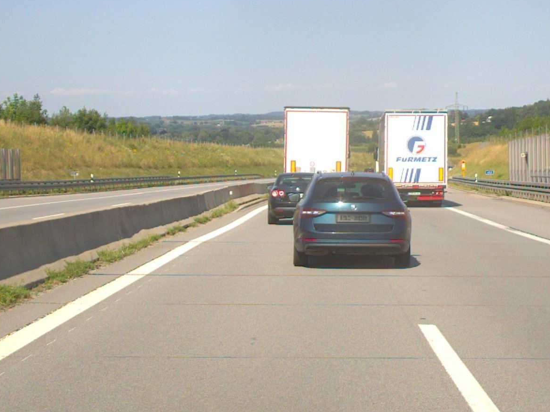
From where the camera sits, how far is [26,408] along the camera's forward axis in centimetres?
1008

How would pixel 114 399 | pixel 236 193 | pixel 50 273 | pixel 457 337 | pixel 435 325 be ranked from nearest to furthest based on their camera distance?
pixel 114 399 → pixel 457 337 → pixel 435 325 → pixel 50 273 → pixel 236 193

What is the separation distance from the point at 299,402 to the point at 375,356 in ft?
8.33

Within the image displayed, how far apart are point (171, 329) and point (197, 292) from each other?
13.7 feet

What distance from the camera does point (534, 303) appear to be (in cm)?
1795

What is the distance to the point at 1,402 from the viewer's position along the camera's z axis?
10.3 m

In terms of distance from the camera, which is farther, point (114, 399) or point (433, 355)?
point (433, 355)

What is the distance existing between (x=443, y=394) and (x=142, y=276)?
37.8 ft

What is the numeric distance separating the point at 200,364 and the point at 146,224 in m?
19.2

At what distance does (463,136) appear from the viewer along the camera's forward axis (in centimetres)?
6376

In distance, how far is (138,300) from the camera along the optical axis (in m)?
18.3

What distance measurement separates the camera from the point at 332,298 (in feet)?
61.0

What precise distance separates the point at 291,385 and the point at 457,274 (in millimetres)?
11886

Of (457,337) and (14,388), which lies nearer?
(14,388)

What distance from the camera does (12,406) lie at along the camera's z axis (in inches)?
403

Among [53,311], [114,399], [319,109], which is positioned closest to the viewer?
[114,399]

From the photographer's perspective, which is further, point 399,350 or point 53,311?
point 53,311

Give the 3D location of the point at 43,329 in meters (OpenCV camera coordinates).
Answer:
(-2.15, 1.14, 15.00)

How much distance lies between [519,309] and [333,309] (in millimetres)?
2052

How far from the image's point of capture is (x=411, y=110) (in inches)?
2535

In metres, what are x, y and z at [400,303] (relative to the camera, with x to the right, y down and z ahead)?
(1.40, 1.08, 17.90)

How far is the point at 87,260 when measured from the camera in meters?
22.9

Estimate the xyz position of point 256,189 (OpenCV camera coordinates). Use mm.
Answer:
(-767, -689, 67950)
